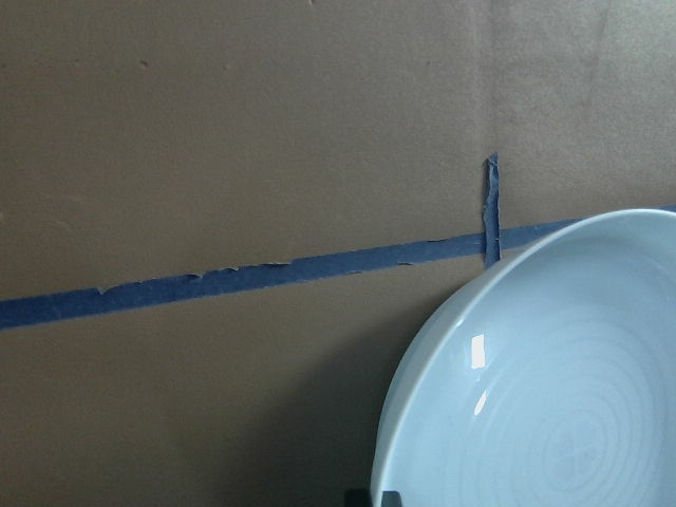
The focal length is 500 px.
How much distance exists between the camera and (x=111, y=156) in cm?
16.7

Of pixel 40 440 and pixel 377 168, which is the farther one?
pixel 377 168

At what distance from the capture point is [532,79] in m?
0.23

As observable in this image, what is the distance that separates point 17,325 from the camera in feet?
0.53

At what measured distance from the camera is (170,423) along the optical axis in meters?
0.18

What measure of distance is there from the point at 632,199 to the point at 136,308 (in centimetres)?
24.0

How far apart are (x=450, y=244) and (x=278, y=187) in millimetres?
80

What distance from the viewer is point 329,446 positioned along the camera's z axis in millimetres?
205

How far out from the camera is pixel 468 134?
0.22 m

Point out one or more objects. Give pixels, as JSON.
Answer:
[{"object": "held plate", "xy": [548, 390]}]

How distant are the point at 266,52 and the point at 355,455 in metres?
0.16

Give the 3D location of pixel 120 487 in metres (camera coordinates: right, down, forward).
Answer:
(-0.077, 0.080, 0.177)

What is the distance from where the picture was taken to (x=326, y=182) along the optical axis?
19.5 centimetres

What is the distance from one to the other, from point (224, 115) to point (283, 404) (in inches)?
4.40

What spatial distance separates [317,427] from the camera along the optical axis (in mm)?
202

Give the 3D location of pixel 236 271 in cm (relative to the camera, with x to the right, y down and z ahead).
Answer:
(-3.8, 0.3, 18.5)

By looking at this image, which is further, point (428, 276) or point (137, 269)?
point (428, 276)
